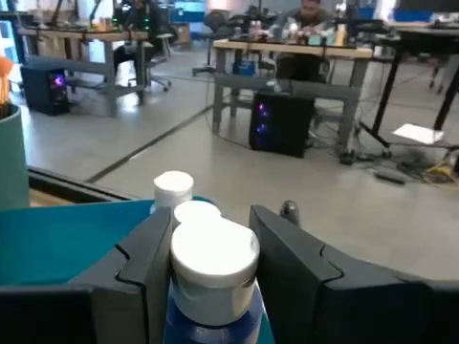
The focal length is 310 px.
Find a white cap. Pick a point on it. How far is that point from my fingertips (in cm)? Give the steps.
Where the fingertips would meet: at (217, 222), depth ≈ 10.9 cm
White cap: at (215, 244), depth ≈ 8.9 cm
Ahead = object depth - fingertip depth = 8.9 - 10.9 = -2.0 cm
Right of the fingertips ≈ -0.2 cm
Down from the fingertips ≈ 0.3 cm
Straight-line distance = sqrt(ahead^2 + right^2 + down^2) = sqrt((-2.0)^2 + (-0.2)^2 + 0.3^2) = 2.0 cm
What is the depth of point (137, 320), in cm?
5.6
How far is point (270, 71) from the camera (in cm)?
288.5
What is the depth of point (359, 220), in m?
1.779
